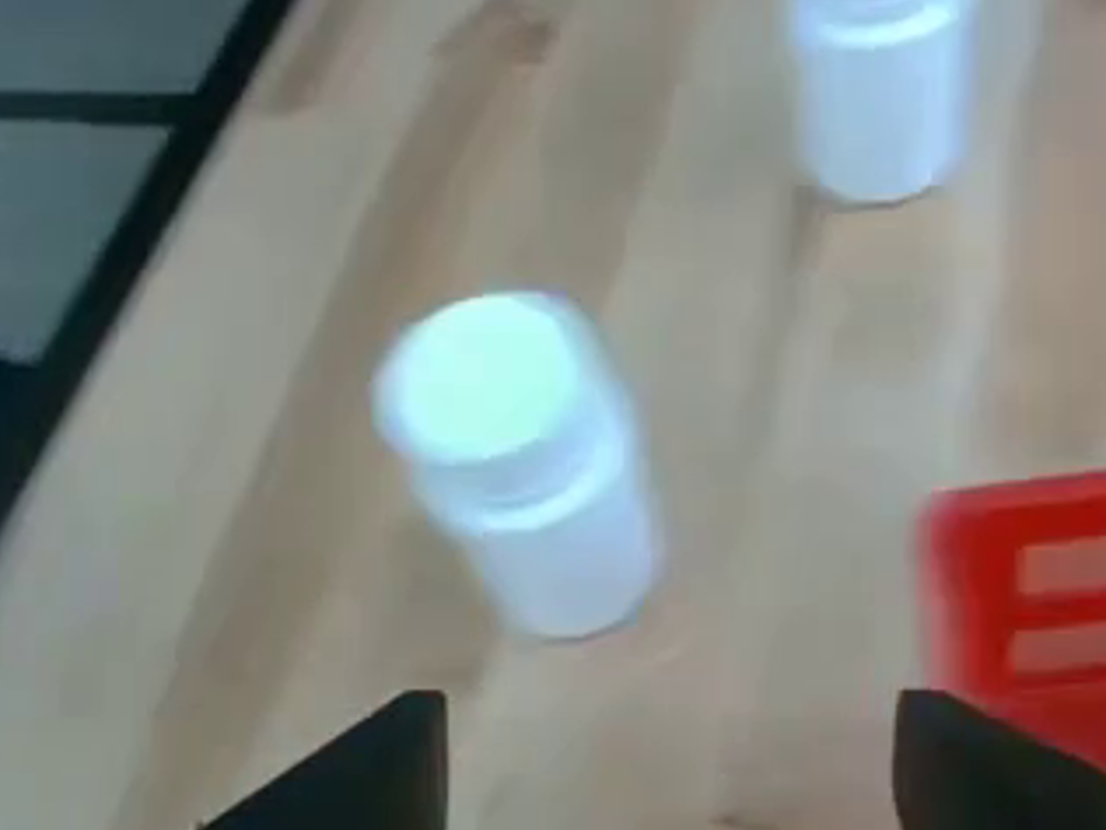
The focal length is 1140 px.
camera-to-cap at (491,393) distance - 0.192 m
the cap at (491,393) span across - 0.040 m
